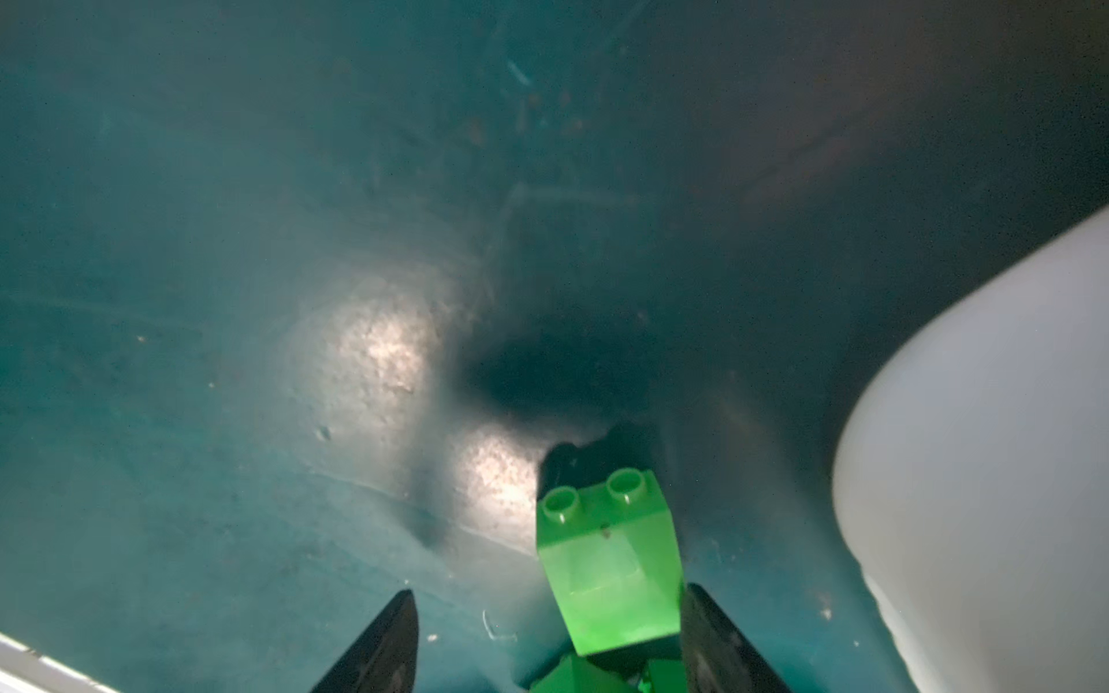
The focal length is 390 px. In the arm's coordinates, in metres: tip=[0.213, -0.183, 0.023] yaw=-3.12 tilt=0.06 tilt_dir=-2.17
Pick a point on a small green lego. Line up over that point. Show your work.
Small green lego: pixel (607, 569)
Spot straight below the gripper: (543, 603)
Gap right in the image ≈ 0.015 m
Gap up in the image ≈ 0.010 m
Image right, in the arm's axes = (cos(yaw), sin(yaw)) = (cos(-3.12), sin(-3.12)) = (-1.000, -0.022)
Image up, in the arm's axes = (-sin(yaw), cos(yaw)) = (0.022, -1.000)
Move = gap right · image right + gap up · image up = 0.015 · (-1.000, -0.022) + 0.010 · (0.022, -1.000) = (-0.015, -0.010) m
Goal = tip + move = (0.213, -0.183) + (-0.015, -0.010) = (0.198, -0.193) m
Distance to move = √((-0.015)² + (-0.010)²) = 0.018 m
Lined up already (within 0.02 m)? 0.018 < 0.02, so yes
